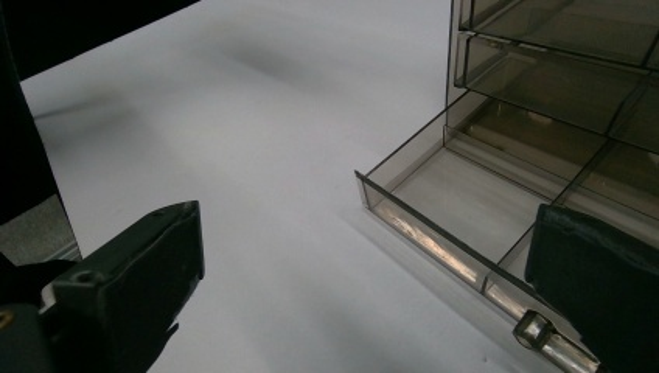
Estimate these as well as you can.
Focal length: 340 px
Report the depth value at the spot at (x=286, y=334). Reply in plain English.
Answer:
Around 16.0 centimeters.
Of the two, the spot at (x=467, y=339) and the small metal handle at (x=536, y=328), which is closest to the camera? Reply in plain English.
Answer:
It's the small metal handle at (x=536, y=328).
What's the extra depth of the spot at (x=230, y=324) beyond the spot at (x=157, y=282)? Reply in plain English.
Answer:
Around 10.2 centimeters, I think.
